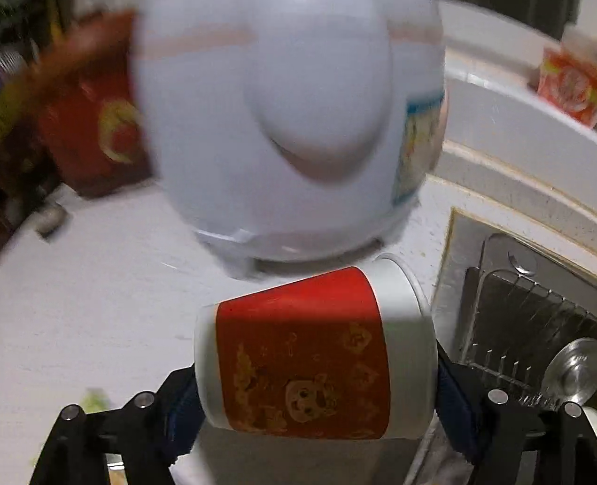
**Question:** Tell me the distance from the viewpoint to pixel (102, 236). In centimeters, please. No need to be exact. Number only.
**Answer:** 26

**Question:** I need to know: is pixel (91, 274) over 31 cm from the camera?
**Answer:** no

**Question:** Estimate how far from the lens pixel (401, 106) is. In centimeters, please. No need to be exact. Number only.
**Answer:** 12

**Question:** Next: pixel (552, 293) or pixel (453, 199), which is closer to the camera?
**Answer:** pixel (552, 293)

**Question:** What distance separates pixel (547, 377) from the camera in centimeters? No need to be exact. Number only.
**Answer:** 17

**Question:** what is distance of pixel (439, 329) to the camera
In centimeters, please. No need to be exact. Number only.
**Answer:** 18

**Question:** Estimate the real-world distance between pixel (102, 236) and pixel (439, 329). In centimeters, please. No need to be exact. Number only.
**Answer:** 33

